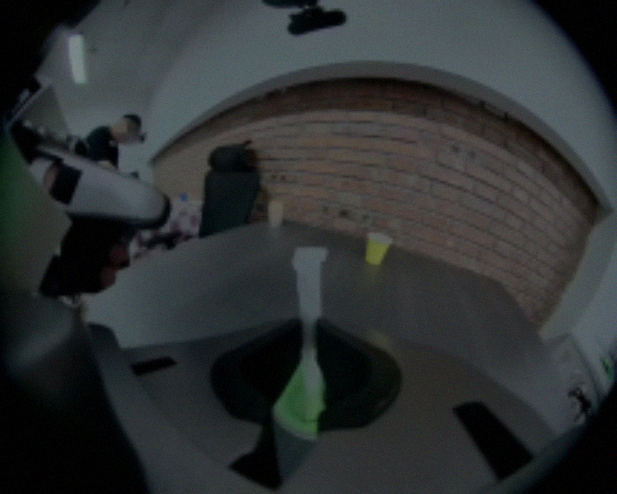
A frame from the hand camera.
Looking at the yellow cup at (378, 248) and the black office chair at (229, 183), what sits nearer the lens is the yellow cup.
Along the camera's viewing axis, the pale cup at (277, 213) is 58 cm out.
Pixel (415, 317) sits 22 cm from the camera.
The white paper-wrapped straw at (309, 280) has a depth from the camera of 10 cm.
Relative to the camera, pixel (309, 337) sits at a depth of 10 cm.
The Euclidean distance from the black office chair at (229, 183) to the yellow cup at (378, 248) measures 74 cm.
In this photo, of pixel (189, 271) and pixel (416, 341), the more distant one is pixel (189, 271).
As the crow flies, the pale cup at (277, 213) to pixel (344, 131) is 42 cm.
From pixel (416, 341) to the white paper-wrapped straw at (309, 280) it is 23 cm.
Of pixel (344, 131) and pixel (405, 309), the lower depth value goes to pixel (405, 309).
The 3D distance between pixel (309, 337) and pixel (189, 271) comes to 33 cm.
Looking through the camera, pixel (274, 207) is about 58 cm away.
